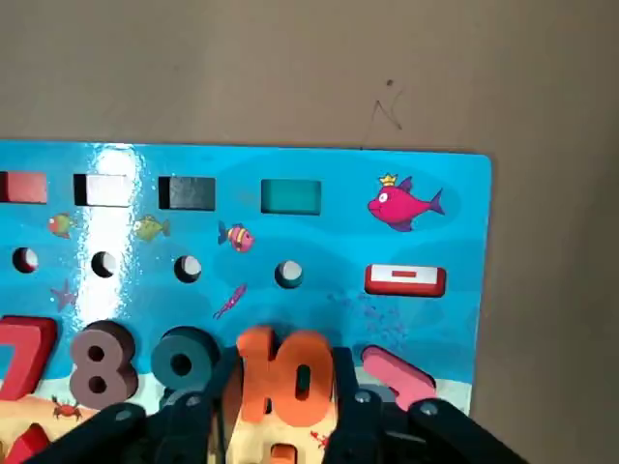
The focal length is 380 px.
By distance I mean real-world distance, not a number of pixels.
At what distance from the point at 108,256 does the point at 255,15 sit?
0.121 meters

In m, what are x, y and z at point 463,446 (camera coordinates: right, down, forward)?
(0.036, 0.050, 0.087)

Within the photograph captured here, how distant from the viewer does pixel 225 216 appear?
15.7 centimetres

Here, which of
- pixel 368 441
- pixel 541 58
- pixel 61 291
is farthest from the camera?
pixel 61 291

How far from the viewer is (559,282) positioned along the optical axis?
0.510ft

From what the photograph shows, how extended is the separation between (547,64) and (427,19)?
51 millimetres

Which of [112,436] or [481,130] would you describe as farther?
[481,130]

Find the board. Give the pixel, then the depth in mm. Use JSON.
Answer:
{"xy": [291, 232], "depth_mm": 156}

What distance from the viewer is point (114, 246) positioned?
0.531 feet

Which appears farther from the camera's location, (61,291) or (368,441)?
(61,291)

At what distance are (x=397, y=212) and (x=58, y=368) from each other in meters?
0.169

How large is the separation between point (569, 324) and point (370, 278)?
0.285ft

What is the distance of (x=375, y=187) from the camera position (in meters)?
0.151

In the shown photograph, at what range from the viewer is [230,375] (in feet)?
0.420

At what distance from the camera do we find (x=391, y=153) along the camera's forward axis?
149mm

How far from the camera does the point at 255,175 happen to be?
154 millimetres

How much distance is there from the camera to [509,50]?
14.7 centimetres

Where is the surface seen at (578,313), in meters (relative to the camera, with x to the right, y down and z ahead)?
(0.113, 0.034, 0.157)
